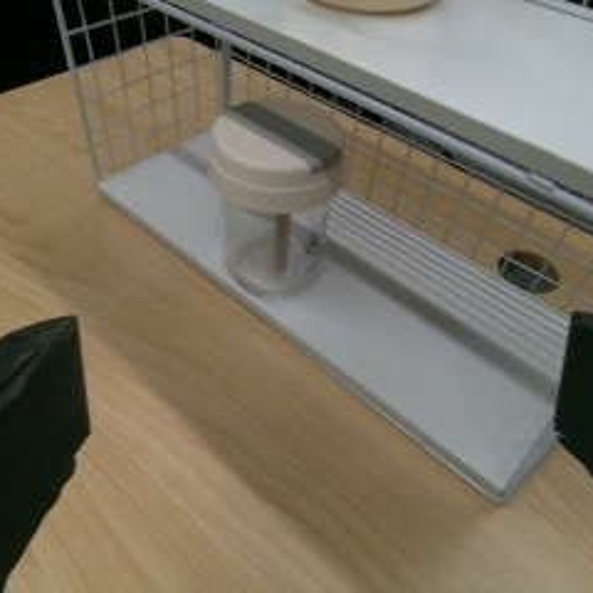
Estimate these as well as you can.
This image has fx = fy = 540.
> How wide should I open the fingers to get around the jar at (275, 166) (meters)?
0.066 meters.
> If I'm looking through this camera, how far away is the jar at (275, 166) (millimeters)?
292 millimeters.
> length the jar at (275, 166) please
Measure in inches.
4.8 inches.
